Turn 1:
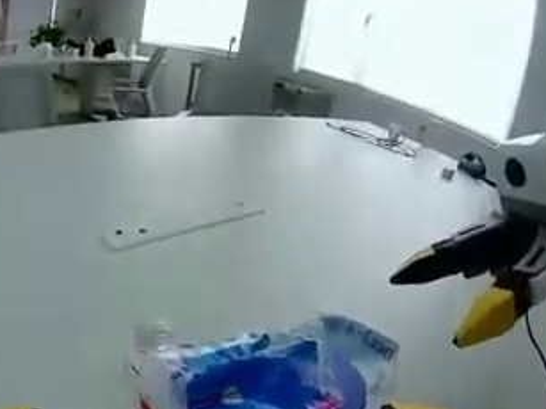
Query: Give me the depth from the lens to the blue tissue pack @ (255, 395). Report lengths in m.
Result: 0.22 meters
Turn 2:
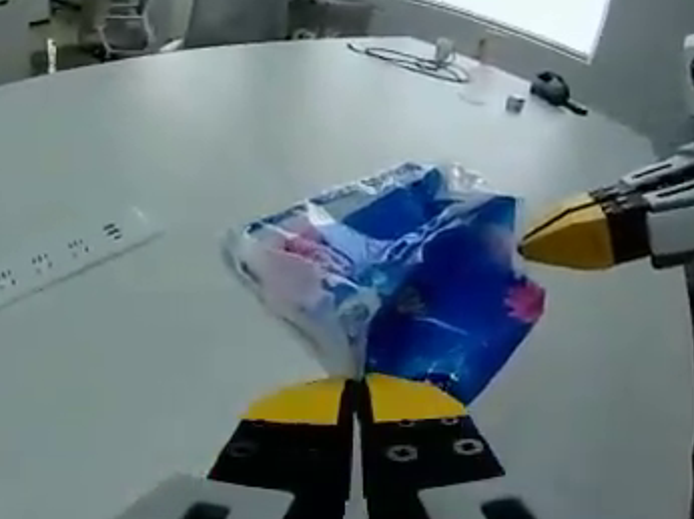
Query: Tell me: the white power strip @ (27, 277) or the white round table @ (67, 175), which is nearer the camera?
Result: the white power strip
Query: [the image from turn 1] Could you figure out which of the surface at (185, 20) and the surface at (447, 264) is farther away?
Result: the surface at (185, 20)
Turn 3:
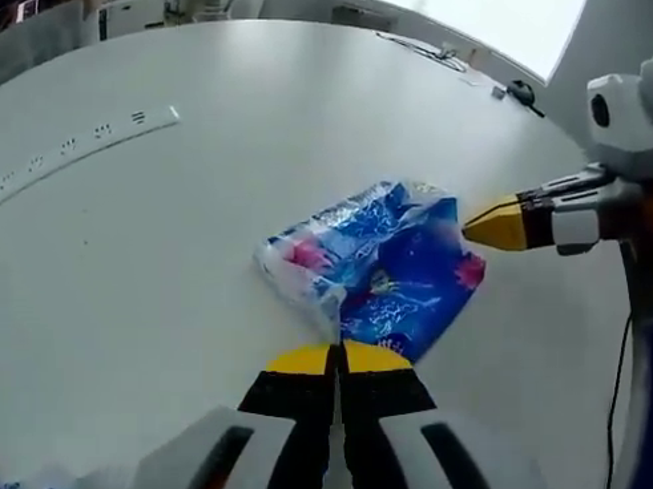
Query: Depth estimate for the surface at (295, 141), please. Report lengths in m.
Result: 0.25 meters
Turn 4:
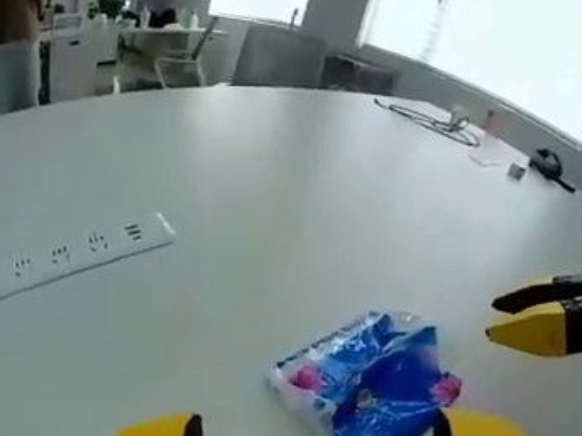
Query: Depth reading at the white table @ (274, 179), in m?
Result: 0.52 meters
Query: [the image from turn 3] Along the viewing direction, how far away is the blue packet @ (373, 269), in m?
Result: 0.15 meters
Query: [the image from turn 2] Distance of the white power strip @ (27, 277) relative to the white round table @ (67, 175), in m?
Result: 0.18 meters
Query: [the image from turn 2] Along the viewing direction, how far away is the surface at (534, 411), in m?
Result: 0.32 meters
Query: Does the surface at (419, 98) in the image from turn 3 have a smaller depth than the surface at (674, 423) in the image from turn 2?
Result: no
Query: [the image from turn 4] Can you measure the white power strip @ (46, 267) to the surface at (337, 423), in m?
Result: 0.29 meters
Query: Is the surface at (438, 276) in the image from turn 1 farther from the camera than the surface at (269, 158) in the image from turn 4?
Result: no
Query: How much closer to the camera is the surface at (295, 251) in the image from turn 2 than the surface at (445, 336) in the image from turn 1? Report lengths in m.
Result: 0.30 meters
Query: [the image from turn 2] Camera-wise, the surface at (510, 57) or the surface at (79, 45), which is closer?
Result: the surface at (510, 57)
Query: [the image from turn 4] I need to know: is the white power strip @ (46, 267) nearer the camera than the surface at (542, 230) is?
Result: yes
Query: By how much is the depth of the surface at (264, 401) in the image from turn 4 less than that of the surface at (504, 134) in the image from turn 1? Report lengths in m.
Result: 1.85 meters
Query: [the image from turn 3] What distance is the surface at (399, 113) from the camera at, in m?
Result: 0.36 meters
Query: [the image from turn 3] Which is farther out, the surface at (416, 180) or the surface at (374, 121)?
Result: the surface at (374, 121)
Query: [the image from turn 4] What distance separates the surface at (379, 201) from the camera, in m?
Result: 0.54 meters
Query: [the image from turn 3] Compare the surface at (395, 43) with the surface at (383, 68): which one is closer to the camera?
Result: the surface at (383, 68)
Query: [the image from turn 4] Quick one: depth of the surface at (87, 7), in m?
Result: 4.03 meters
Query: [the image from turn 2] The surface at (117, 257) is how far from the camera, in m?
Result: 0.36 meters
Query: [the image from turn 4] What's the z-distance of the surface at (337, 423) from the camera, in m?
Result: 0.21 meters
